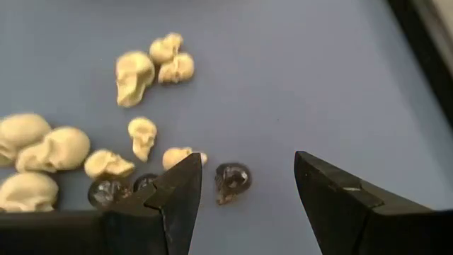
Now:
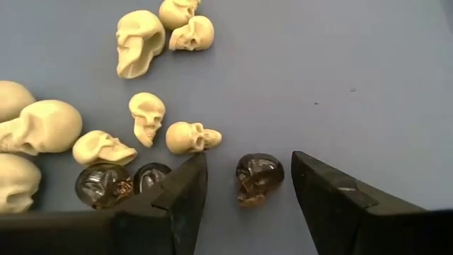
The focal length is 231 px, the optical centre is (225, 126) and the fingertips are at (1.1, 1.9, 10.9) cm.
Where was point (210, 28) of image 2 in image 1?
[191, 63]
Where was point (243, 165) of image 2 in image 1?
[220, 172]
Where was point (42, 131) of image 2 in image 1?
[61, 152]
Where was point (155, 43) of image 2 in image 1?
[147, 77]
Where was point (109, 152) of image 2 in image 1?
[113, 167]
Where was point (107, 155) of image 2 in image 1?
[112, 169]
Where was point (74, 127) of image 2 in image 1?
[85, 148]
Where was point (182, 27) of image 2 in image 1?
[169, 63]
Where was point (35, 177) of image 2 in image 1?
[54, 190]
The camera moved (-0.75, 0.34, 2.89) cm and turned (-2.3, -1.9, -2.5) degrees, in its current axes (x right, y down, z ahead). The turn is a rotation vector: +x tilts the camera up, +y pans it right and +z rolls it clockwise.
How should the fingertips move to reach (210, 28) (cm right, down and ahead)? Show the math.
Match in image 1: (191, 63)
Lens distortion: small
Corrected for the turn = (191, 63) rotated by (2.3, 1.9, 2.5) degrees = (201, 52)
Parallax in y = 52 − 28 = 24 px
Pixels from centre = 52 − 126 = -74 px
Depth = (focal length × move down − pixels from centre × move ahead) / parallax = (231 × 0.34 − (-74) × 2.89) / 24 = (78.54 − (-213.86)) / 24 = 292.4 / 24 = 12.2 cm
Right of the camera = (x − centre x) × depth / focal length = (210 − 225) × 12.2 / 231 = -0.8 cm
Down from the camera = (y − centre y) × depth / focal length = (28 − 126) × 12.2 / 231 = -5.2 cm
Offset = (right, down, depth) − fingertips = (-0.8, -5.2, 12.2) − (1.1, 1.9, 10.9) = (-1.9, -7.1, 1.3) cm
Between the fingers? no
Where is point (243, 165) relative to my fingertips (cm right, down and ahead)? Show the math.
Match in image 1: (220, 172)
Lens distortion: small
Corrected for the turn = (220, 172) rotated by (2.3, 1.9, 2.5) degrees = (226, 162)
Parallax in x = 226 − 243 = -17 px
Pixels from centre = 226 − 225 = 1 px
Depth = (focal length × move right − pixels from centre × move ahead) / parallax = (231 × (-0.75) − 1 × 2.89) / (-17) = (-173.25 − 2.89) / (-17) = -176.14 / (-17) = 10.4 cm
Right of the camera = (x − centre x) × depth / focal length = (243 − 225) × 10.4 / 231 = 0.8 cm
Down from the camera = (y − centre y) × depth / focal length = (165 − 126) × 10.4 / 231 = 1.8 cm
Offset = (right, down, depth) − fingertips = (0.8, 1.8, 10.4) − (1.1, 1.9, 10.9) = (-0.3, -0.1, -0.5) cm
Between the fingers? yes
